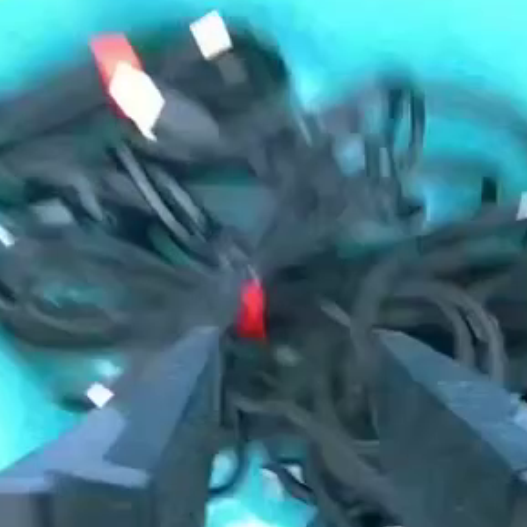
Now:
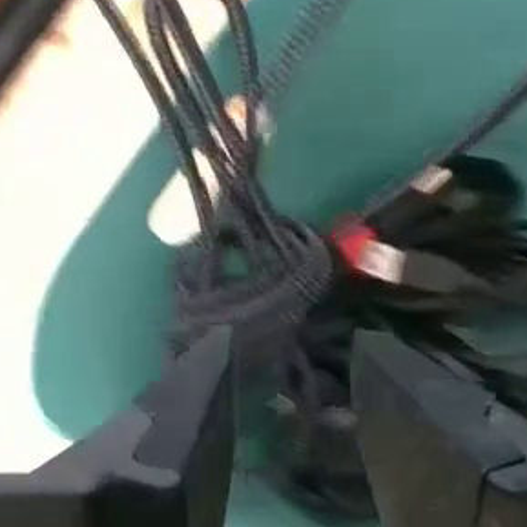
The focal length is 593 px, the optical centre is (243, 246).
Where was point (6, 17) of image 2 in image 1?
out of view
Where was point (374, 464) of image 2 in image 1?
on the gripper
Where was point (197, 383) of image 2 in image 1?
on the gripper
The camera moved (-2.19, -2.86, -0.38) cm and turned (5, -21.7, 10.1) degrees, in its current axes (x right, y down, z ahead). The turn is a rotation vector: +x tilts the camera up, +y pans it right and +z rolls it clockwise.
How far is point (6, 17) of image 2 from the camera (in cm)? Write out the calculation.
Same point in image 1: out of view, so can't triangulate
Depth ≈ 53.0 cm
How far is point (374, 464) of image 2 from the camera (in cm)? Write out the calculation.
Same point in image 1: it moves with the camera, so can't triangulate
Depth ≈ 9.3 cm
